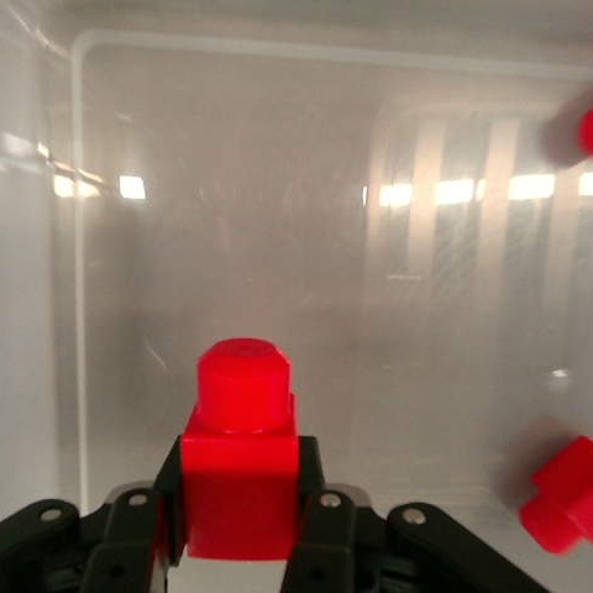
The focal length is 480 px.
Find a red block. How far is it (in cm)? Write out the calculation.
Location: (240, 441)
Endpoints: (240, 339), (240, 560)
Apparent span = 560 - 339 = 221 px
Actual span ~ 6.2 cm
Distance from the camera = focal length * actual span / apparent span = 480 * 6.2 / 221 = 13.5 cm
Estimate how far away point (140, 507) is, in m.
0.115
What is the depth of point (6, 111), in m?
0.211
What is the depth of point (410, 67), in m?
0.215
